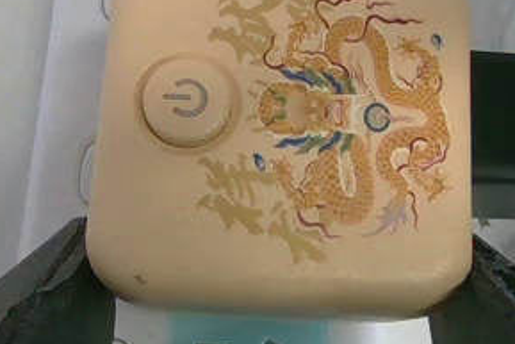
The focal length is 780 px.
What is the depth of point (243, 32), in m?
0.122
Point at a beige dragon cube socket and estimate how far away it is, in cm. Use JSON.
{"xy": [284, 172], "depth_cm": 11.9}
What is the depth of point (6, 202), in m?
0.205
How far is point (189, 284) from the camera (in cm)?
11.4
